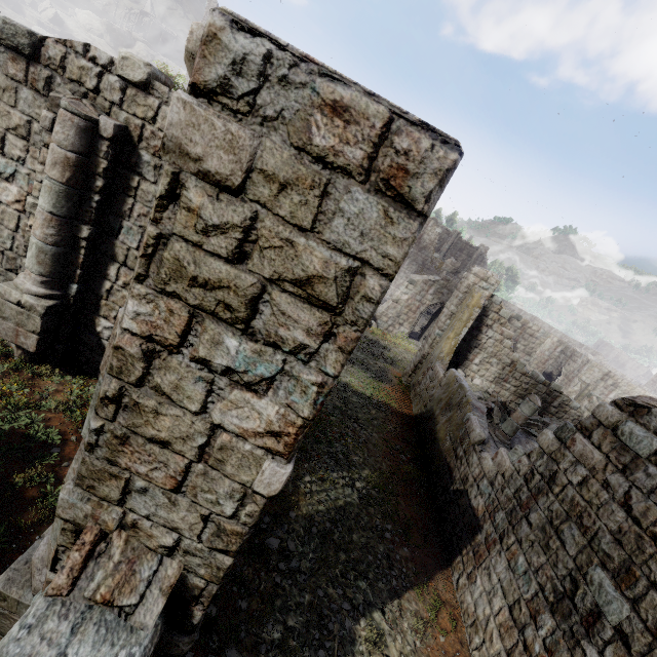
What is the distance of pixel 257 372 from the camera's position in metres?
1.95

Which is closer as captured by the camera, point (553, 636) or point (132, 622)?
point (132, 622)

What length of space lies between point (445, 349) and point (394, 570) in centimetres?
1096

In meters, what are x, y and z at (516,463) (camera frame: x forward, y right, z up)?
(7.89, 4.52, -3.24)

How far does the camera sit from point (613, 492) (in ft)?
18.3

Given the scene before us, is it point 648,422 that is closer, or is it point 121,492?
point 121,492

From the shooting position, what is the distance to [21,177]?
6734 mm

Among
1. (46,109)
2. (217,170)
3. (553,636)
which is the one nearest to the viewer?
(217,170)

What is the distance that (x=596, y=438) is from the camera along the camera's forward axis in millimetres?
6402

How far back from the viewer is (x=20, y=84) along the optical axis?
6.18 m

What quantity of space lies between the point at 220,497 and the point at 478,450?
9.27 meters

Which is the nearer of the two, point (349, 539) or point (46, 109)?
point (46, 109)

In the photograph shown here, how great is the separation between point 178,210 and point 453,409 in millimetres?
12158

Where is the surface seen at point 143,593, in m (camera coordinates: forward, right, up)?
(2.38, -1.35, -1.93)

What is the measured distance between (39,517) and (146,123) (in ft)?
22.9

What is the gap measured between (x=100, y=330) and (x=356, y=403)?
938cm

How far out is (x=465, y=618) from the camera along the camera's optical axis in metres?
7.03

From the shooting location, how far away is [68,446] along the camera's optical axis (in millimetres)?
6293

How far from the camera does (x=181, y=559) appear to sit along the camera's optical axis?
2471 mm

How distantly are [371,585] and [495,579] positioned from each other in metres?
2.60

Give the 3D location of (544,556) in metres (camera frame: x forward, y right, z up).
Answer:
(6.11, 4.02, -4.25)

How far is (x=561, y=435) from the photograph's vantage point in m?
7.10

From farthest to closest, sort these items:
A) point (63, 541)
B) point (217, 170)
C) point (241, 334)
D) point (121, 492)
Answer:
point (63, 541) > point (121, 492) > point (241, 334) > point (217, 170)
